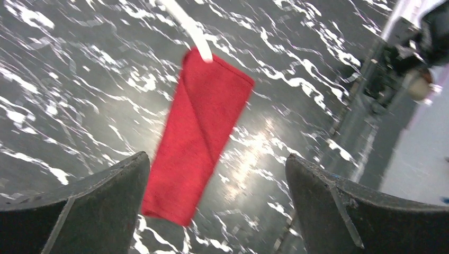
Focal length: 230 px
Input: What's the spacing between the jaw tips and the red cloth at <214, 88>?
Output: About 23.3 cm.
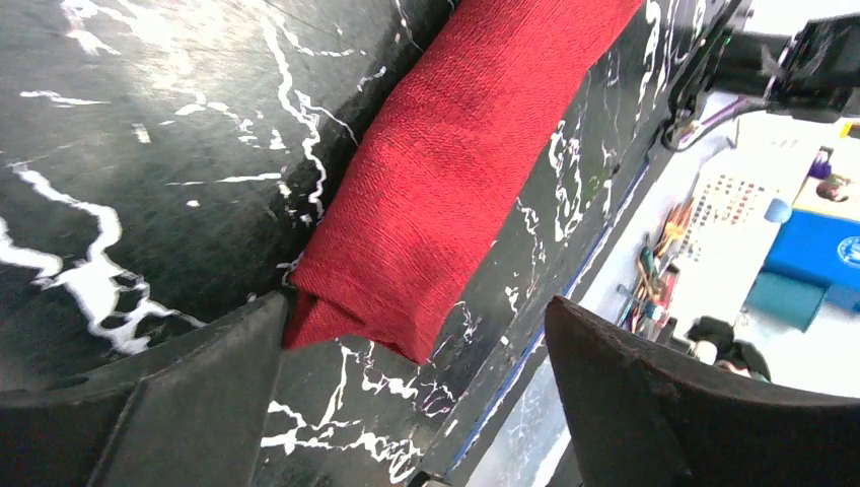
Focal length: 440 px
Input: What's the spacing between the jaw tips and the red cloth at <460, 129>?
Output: About 5.8 cm.
